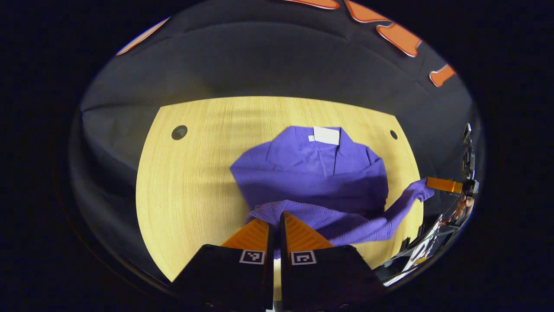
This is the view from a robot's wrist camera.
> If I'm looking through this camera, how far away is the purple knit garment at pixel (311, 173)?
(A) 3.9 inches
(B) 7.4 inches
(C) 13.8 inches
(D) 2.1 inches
(C) 13.8 inches
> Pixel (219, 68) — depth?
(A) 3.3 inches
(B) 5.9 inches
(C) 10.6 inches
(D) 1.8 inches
(C) 10.6 inches
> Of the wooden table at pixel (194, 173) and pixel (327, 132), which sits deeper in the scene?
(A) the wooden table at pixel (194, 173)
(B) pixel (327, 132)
(B) pixel (327, 132)
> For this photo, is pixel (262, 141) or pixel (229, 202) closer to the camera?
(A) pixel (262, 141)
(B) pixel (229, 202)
(B) pixel (229, 202)
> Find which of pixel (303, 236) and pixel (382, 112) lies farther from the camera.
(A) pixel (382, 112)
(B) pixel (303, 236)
(A) pixel (382, 112)
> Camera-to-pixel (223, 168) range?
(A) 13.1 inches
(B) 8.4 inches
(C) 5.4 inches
(A) 13.1 inches
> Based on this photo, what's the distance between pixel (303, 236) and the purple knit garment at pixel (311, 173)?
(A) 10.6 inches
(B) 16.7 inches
(A) 10.6 inches
